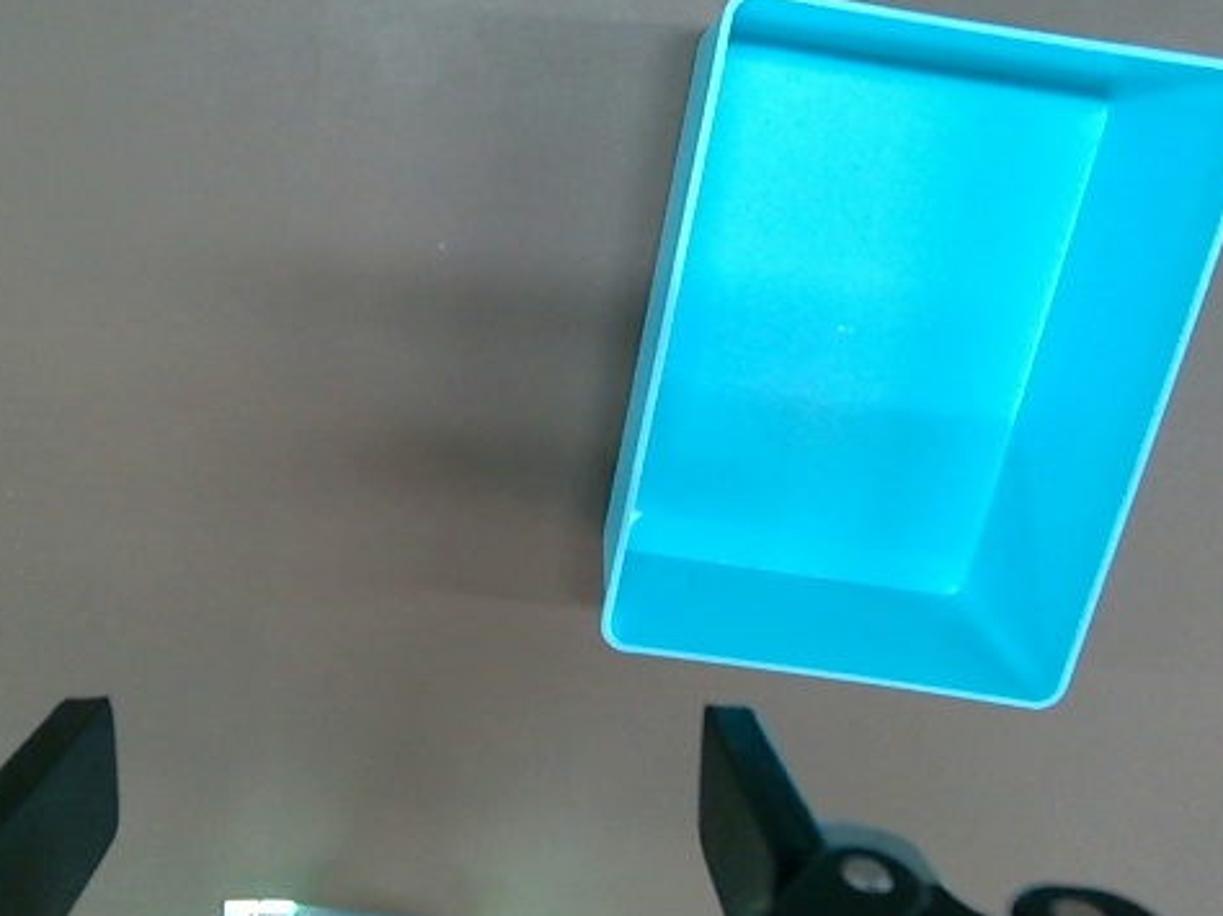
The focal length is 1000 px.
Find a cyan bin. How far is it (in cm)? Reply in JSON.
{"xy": [935, 411], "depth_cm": 56.8}
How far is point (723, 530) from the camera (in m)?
0.590
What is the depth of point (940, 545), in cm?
58.8
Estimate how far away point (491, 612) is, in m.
0.608
